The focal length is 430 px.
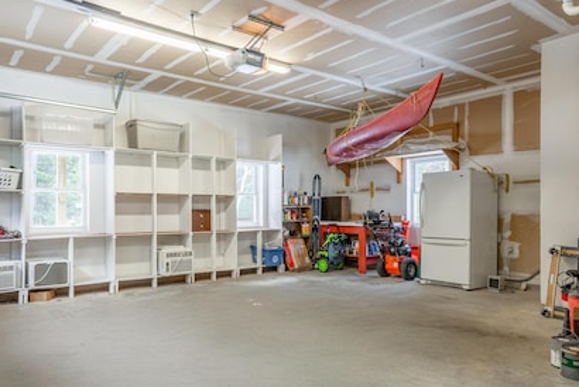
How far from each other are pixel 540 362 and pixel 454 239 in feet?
10.7

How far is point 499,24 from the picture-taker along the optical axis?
15.6ft

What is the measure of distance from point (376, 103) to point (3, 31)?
19.3 feet

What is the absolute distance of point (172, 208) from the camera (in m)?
6.95

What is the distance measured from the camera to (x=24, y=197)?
16.5ft

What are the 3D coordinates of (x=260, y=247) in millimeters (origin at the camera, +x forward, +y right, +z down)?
(7672, -546, 992)

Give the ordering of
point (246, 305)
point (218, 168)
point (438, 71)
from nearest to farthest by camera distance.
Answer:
point (246, 305)
point (438, 71)
point (218, 168)

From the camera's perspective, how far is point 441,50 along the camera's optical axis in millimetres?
5430

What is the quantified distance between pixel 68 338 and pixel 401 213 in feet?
20.7

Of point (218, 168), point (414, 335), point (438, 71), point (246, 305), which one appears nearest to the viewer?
point (414, 335)

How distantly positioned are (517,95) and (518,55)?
1299 mm

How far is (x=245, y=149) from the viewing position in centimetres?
810

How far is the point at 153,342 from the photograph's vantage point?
3566mm

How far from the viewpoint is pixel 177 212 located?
7.00m

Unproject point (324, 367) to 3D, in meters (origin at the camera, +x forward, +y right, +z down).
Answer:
(3.05, 0.24, 1.26)

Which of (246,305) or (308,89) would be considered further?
(308,89)

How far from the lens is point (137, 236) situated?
20.9 feet

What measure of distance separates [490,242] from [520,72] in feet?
8.01

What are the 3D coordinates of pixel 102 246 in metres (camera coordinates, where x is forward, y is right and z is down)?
(6.08, -2.79, 0.79)

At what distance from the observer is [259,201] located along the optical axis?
8.12m

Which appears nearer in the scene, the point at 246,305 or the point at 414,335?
the point at 414,335

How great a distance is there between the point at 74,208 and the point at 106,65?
6.75 feet

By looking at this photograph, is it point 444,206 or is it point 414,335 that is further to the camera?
point 444,206
